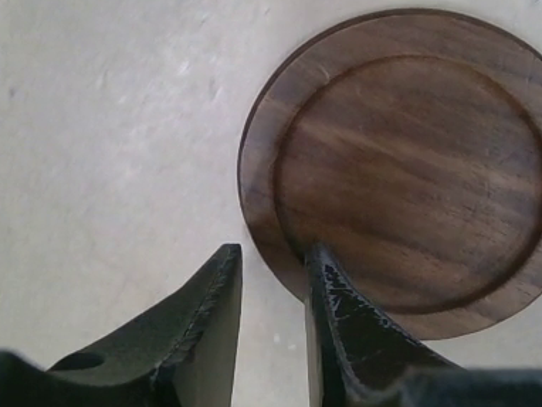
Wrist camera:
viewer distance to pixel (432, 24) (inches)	5
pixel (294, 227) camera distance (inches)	6
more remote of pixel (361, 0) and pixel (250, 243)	pixel (250, 243)
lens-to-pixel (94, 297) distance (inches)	7
